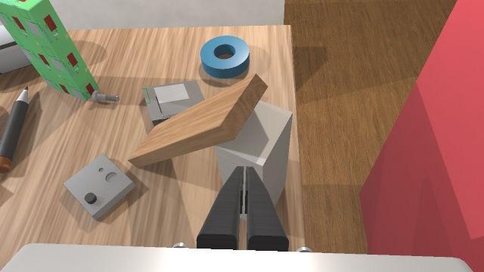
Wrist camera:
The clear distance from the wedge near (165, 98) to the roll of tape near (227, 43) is 1.9 centimetres.
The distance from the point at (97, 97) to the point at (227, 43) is 19.8 centimetres.
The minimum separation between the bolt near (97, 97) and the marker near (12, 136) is 8.8 centimetres.
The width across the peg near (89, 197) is 1.1 centimetres.
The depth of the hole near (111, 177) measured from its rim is 0.3 centimetres.
